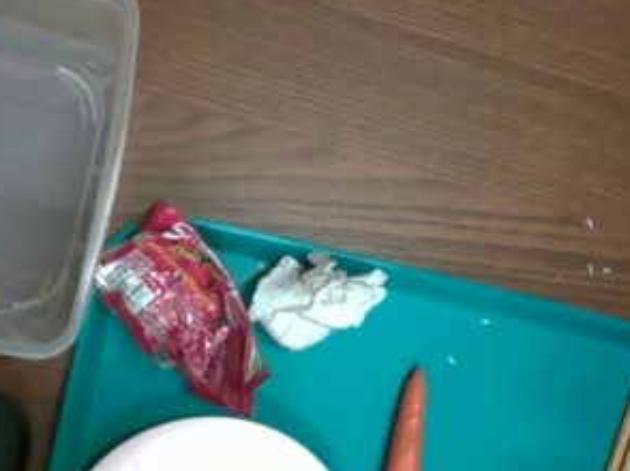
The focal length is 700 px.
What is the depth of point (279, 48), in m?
0.448
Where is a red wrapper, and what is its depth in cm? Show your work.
Pixel: (166, 285)
Edges: (131, 240), (254, 399)
Size in the image = √((254 - 131)² + (399 - 240)²) = 201 px
True size ≈ 11.9 cm
Depth = focal length · true size / size in the image = 700 · 11.9 / 201 = 41.4 cm
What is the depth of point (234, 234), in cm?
42.6
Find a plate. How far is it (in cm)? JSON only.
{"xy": [228, 459], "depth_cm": 42.9}
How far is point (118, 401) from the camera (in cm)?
42.5
